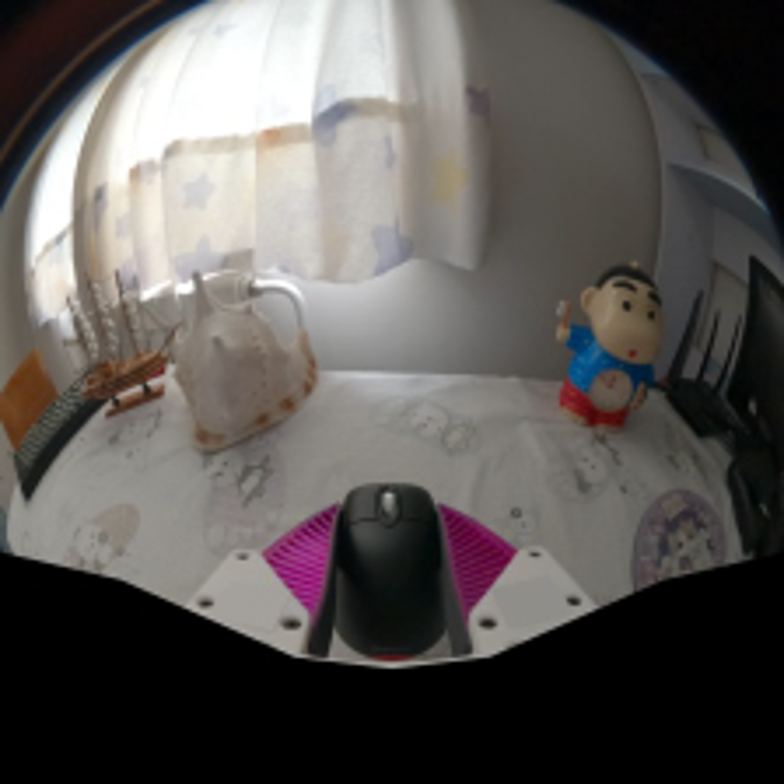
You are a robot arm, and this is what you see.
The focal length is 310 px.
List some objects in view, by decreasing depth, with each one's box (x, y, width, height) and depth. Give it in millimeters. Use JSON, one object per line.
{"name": "cartoon boy figurine", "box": [556, 262, 109, 168], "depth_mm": 316}
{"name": "white fabric-covered pitcher", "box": [175, 273, 143, 179], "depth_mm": 302}

